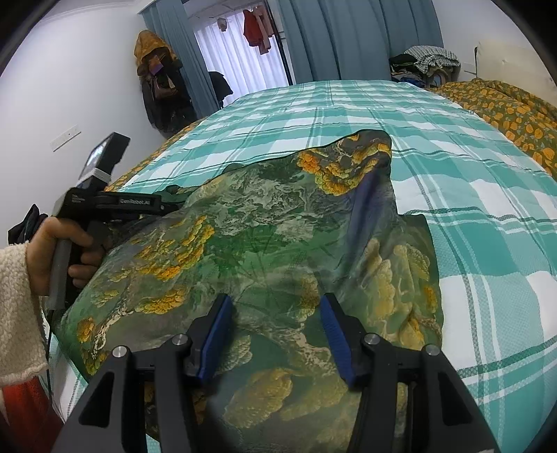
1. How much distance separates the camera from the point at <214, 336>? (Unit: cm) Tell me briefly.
Looking through the camera, the point at <214, 336> is about 8.1 cm away.
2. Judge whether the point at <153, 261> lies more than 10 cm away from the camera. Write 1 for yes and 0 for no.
1
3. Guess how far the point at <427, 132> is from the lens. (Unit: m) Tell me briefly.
From where the picture was taken, the point at <427, 132> is about 0.362 m away.
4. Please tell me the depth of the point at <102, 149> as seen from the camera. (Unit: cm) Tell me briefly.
In camera coordinates, the point at <102, 149> has a depth of 17.2 cm.
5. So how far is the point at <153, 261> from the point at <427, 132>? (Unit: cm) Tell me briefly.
The point at <427, 132> lies at a distance from the point at <153, 261> of about 57.0 cm.
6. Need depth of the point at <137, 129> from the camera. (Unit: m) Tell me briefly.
In camera coordinates, the point at <137, 129> has a depth of 1.759 m.
